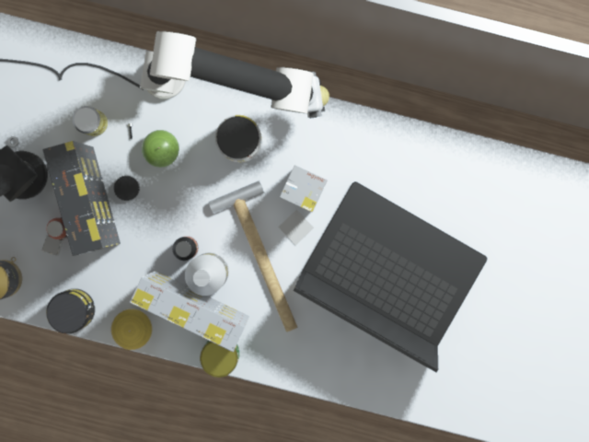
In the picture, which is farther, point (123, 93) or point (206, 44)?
point (206, 44)

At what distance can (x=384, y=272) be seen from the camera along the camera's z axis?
317.8 cm

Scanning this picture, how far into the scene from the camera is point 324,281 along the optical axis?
10.430 ft

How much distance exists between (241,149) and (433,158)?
1.312 feet

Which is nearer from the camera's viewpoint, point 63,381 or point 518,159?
point 518,159

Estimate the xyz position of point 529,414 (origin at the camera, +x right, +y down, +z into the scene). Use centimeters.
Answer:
(46.9, 38.7, 319.4)

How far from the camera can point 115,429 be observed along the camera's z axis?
4114mm

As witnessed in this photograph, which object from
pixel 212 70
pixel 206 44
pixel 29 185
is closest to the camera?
pixel 212 70

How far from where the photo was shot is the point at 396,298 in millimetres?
3178

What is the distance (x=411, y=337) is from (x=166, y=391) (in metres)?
1.153

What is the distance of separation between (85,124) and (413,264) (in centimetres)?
70.2

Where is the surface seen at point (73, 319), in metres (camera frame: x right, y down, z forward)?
(-0.425, 0.190, 3.070)

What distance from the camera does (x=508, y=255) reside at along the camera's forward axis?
3.190 meters

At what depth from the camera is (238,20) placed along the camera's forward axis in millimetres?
3653

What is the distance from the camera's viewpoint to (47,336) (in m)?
4.112

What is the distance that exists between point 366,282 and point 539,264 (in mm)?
347

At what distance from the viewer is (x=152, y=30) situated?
4104 mm

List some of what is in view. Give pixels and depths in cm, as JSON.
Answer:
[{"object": "bottle", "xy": [56, 228], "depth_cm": 307.8}]
